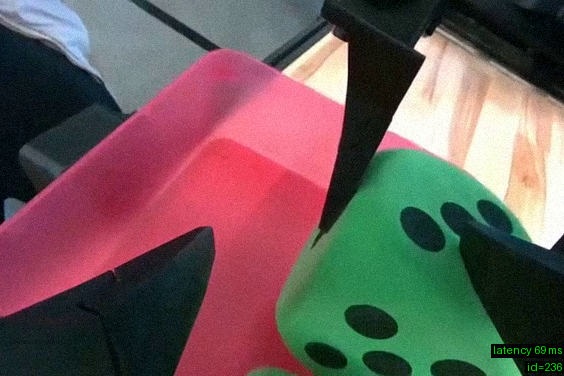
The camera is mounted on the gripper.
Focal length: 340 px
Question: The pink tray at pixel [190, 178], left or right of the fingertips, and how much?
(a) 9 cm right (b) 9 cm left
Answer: b

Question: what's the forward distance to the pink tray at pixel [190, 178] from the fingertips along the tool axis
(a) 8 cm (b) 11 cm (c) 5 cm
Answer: b

